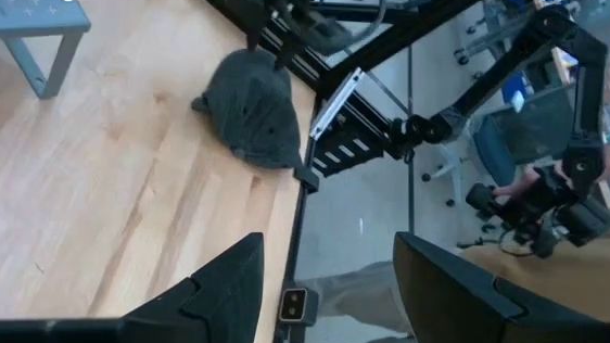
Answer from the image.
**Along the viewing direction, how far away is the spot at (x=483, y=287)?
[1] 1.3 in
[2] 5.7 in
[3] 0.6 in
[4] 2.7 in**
[4] 2.7 in

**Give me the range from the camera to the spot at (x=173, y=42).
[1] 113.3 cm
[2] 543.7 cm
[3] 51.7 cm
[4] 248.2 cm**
[3] 51.7 cm

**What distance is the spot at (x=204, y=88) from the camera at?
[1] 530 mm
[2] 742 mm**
[1] 530 mm

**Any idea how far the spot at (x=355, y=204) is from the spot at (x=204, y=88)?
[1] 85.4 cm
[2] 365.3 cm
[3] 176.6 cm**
[3] 176.6 cm

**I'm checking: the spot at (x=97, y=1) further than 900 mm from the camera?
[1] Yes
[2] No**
[2] No

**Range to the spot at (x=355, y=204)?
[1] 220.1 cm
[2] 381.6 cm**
[1] 220.1 cm

